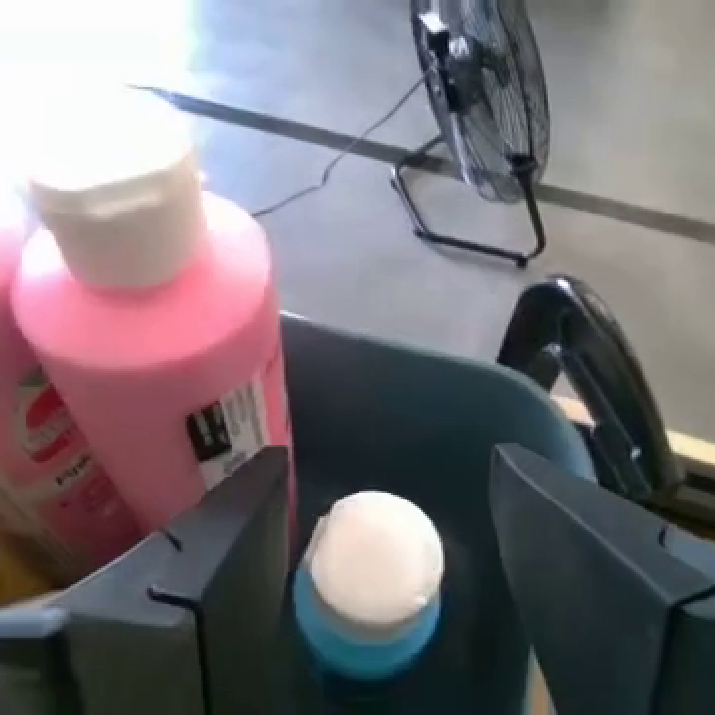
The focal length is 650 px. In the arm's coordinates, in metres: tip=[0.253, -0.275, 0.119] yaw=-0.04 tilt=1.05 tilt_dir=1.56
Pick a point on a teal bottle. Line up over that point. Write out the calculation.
Teal bottle: pixel (368, 582)
Going straight down, the gripper lands at: (398, 521)
Offset right in the picture ~ -0.006 m
Offset up in the picture ~ -0.011 m
Picture right, in the arm's axes = (cos(yaw), sin(yaw)) = (cos(-0.04), sin(-0.04)) = (0.999, -0.040)
Picture up, in the arm's axes = (-sin(yaw), cos(yaw)) = (0.040, 0.999)
Move = offset right * picture right + offset up * picture up = -0.006 * (0.999, -0.040) + (-0.011) * (0.040, 0.999) = (-0.006, -0.011) m
New position = tip + move = (0.253, -0.275) + (-0.006, -0.011) = (0.247, -0.286) m
Length of the move = sqrt((-0.006)**2 + (-0.011)**2) = 0.013 m
Lined up before moving (within 0.02 m)? 0.013 < 0.02, so yes
